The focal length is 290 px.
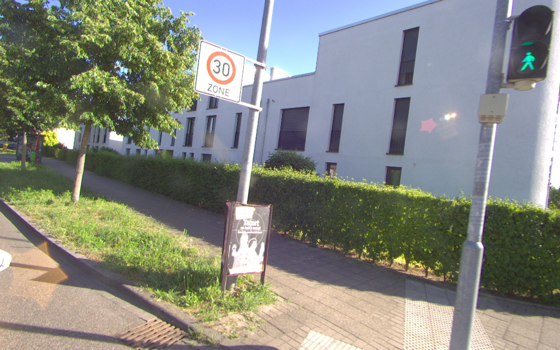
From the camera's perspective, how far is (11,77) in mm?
13738

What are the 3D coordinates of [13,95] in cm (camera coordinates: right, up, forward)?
(-1295, 408, 1393)

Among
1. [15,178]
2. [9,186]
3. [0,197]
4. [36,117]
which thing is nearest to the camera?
[0,197]

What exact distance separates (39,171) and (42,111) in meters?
3.31

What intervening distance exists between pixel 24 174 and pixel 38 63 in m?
8.74

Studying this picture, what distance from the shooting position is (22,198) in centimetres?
669

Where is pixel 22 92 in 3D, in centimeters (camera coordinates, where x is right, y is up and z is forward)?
(-1336, 449, 1483)

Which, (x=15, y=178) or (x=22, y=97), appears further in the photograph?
(x=22, y=97)

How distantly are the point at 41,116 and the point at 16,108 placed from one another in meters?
1.14

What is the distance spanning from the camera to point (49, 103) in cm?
1452

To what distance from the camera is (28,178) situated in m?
11.7

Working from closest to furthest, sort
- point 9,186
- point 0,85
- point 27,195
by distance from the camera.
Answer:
1. point 27,195
2. point 9,186
3. point 0,85

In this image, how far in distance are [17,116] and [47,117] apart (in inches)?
44.8

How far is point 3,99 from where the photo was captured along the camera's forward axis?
45.7ft

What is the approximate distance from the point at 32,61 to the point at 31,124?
8.64 m

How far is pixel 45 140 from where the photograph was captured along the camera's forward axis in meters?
25.8

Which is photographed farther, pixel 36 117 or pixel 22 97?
pixel 36 117

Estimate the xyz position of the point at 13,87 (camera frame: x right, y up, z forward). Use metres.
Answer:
(-12.81, 4.40, 13.79)

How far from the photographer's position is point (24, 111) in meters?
13.7

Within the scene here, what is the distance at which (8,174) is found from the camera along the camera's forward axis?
1309cm

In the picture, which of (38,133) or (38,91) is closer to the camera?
(38,91)

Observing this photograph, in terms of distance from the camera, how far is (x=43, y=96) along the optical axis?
13647 mm

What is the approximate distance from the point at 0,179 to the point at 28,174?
3.34 metres
